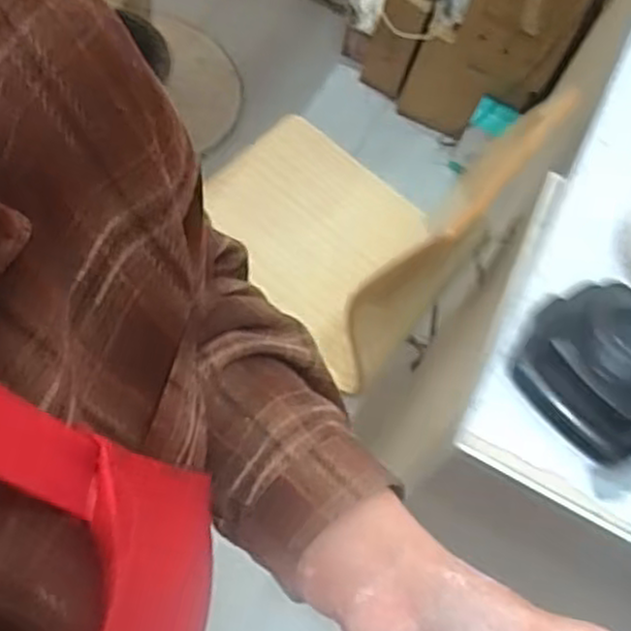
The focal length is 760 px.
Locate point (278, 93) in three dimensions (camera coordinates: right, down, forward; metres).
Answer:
(-0.101, -0.627, 2.178)

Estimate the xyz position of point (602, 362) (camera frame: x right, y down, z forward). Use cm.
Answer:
(24.5, 4.1, 63.6)

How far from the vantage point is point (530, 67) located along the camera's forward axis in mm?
1707

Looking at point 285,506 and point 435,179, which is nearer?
point 285,506

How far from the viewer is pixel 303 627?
1.332 m

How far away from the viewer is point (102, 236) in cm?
23.1

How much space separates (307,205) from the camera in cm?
131.0

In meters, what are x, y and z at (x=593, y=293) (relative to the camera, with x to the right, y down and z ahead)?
(0.257, -0.020, 0.691)

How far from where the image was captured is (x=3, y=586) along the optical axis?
208 mm

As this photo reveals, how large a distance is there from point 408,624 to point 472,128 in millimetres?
1701

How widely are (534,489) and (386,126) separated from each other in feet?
5.150

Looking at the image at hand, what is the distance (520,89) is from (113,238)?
5.513 feet

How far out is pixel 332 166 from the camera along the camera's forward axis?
135.7cm

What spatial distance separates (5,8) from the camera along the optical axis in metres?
0.192

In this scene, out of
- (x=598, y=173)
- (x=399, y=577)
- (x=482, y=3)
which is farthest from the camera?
(x=482, y=3)

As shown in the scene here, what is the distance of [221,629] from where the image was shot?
4.369 ft

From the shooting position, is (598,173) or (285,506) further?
(598,173)

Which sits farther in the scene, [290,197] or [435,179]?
[435,179]

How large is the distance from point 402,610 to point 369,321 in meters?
0.746

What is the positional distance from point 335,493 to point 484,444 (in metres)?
0.357

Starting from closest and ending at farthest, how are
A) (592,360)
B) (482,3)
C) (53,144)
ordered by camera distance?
(53,144) < (592,360) < (482,3)

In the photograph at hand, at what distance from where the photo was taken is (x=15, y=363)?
200 millimetres

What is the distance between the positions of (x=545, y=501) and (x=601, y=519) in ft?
0.165
